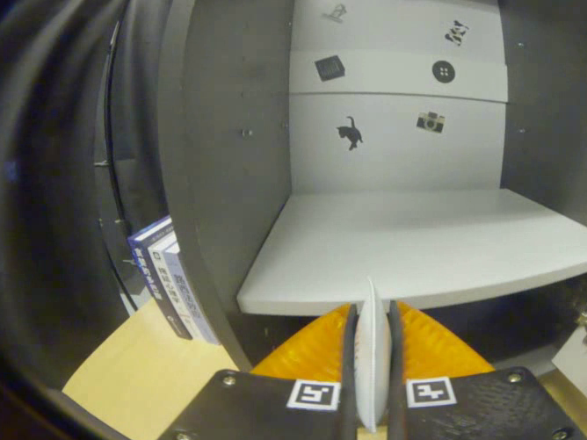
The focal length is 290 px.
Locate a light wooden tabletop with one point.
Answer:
(141, 375)

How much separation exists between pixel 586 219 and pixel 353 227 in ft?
0.897

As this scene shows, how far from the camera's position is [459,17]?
11.71 inches

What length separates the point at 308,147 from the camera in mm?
409

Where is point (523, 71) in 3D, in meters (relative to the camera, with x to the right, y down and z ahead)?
(0.328, -0.257, 0.271)

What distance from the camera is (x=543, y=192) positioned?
28.1cm

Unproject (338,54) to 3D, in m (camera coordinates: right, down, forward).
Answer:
(0.050, -0.276, 0.352)

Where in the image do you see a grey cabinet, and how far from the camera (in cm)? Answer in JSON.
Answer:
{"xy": [220, 129], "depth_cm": 16.8}

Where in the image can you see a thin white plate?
(372,355)

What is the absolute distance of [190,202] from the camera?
13.8 centimetres

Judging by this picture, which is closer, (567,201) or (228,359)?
(567,201)

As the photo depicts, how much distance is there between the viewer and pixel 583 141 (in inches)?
7.36

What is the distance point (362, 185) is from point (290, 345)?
0.349m

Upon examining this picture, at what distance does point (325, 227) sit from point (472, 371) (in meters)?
0.220

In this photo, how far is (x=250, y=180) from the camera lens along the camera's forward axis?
0.770 ft

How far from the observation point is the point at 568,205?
0.756 ft

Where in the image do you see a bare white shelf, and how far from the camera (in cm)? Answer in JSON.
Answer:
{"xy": [422, 245], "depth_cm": 22.3}

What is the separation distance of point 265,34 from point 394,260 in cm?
26.6

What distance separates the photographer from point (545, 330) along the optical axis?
24.9 centimetres

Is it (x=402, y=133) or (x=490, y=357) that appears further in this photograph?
(x=402, y=133)

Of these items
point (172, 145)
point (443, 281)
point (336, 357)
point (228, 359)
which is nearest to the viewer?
point (336, 357)
